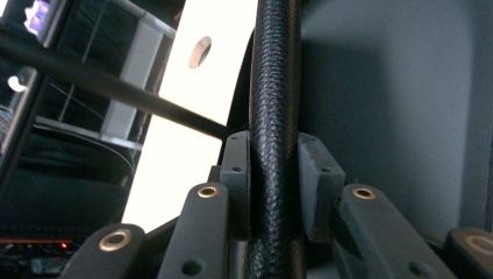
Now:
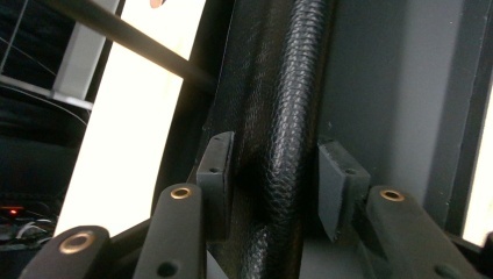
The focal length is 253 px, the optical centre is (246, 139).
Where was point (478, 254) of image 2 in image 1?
on the gripper
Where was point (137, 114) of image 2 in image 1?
[180, 164]
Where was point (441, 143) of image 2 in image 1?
[465, 204]
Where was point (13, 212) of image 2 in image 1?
[63, 245]
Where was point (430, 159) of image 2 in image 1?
[457, 219]
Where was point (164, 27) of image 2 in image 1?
[201, 86]
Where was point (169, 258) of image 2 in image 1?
on the gripper
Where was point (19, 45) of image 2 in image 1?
[75, 96]
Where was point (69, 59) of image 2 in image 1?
[115, 104]
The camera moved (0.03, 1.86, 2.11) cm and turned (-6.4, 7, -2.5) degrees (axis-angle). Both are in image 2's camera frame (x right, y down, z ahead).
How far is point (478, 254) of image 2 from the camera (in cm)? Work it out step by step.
Match in image 1: it moves with the camera, so can't triangulate
Depth ~ 5.9 cm
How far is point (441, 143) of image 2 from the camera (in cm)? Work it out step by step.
Match in image 1: (465, 204)
Lens distortion: small
Corrected for the turn = (465, 204) rotated by (6.4, -7, 2.5) degrees = (410, 178)
Disparity in y = 178 - 143 = 35 px
Pixels from centre = 178 - 139 = 39 px
Depth = (focal length * move down - pixels from centre * move ahead) / disparity = (253 * 1.86 - 39 * 2.11) / 35 = (470.58 - 82.29) / 35 = 388.29 / 35 = 11.1 cm
